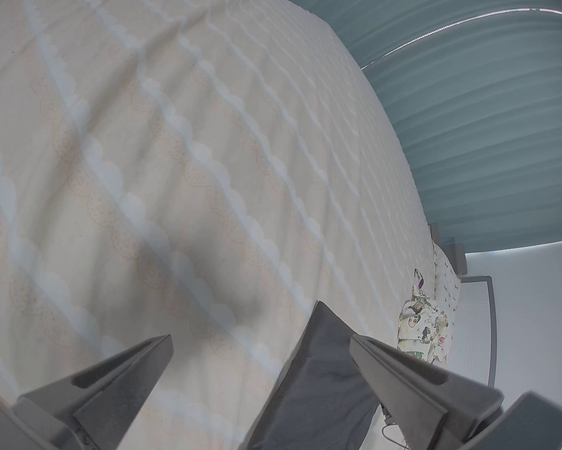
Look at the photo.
Prompt: Which lies at the greater depth: point (128, 237) or point (361, 275)?
Response: point (361, 275)

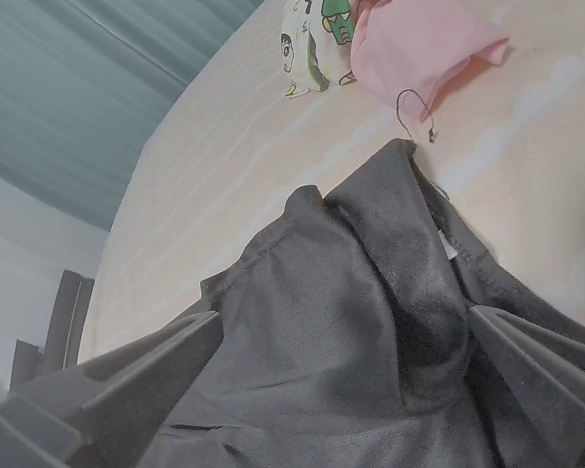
Prompt: Which lies at the greater depth: point (419, 40) or point (189, 50)?
Response: point (189, 50)

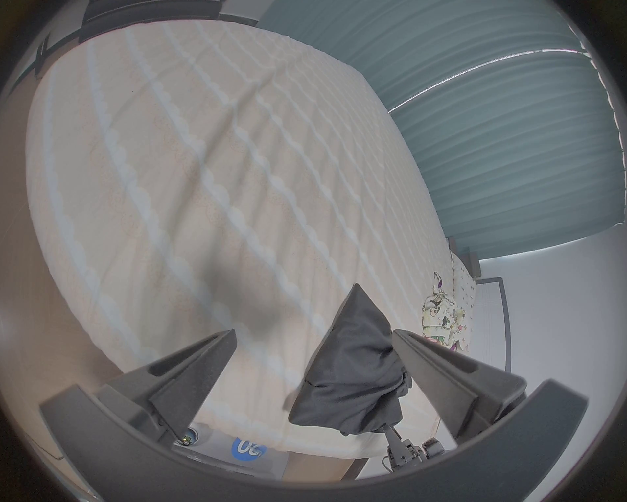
Prompt: Which lies at the greater depth: point (169, 270) or point (360, 188)?
Response: point (360, 188)

